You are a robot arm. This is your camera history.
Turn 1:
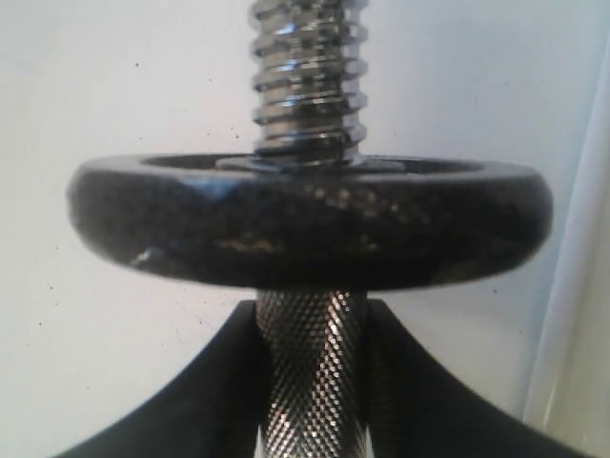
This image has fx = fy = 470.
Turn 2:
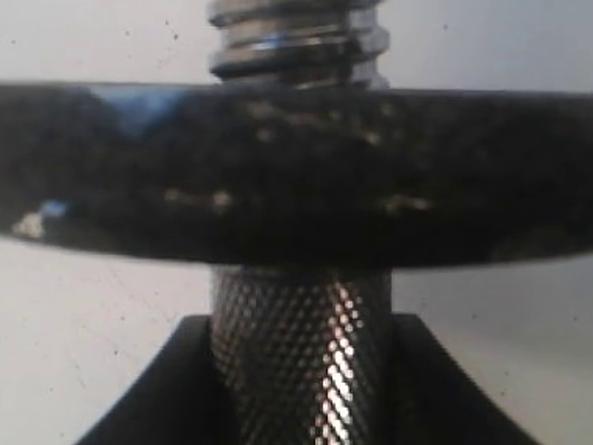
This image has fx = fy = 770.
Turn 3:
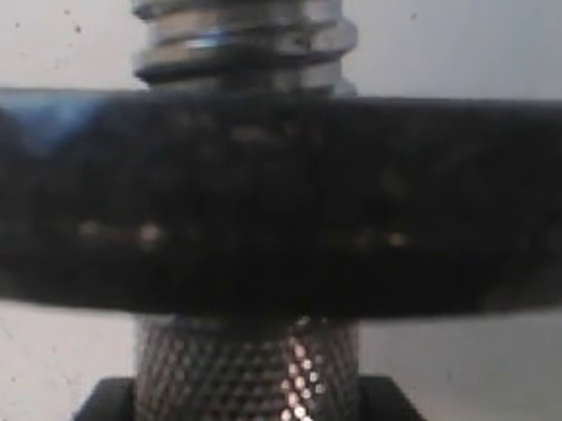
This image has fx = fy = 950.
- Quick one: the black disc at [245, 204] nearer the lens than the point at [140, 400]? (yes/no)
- Yes.
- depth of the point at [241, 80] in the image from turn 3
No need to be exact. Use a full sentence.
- From where the picture was taken, the point at [241, 80] in the image from turn 3 is about 0.09 metres away.
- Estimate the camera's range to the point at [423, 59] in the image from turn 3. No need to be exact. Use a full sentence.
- From the look of it, the point at [423, 59] in the image from turn 3 is 0.17 metres from the camera.
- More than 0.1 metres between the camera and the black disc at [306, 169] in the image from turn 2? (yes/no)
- No.
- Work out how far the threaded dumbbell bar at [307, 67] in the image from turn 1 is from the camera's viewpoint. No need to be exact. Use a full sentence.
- From the look of it, the threaded dumbbell bar at [307, 67] in the image from turn 1 is 0.09 metres from the camera.
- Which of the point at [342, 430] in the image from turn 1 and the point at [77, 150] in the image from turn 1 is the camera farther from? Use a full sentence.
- Of the point at [342, 430] in the image from turn 1 and the point at [77, 150] in the image from turn 1, the more distant from the viewpoint is the point at [77, 150] in the image from turn 1.
